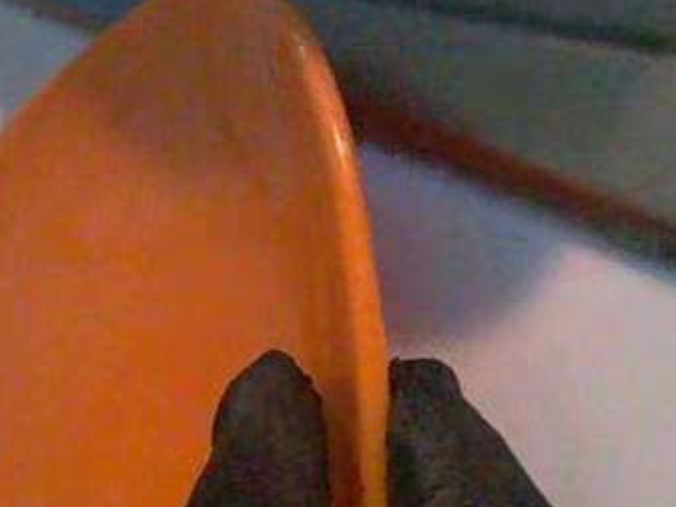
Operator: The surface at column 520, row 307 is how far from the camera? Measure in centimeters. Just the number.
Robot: 11.1
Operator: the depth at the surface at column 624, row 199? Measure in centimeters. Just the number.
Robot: 10.5
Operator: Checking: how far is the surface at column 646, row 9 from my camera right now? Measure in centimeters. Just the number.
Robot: 11.2
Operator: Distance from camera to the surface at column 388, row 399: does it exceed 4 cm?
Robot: Yep
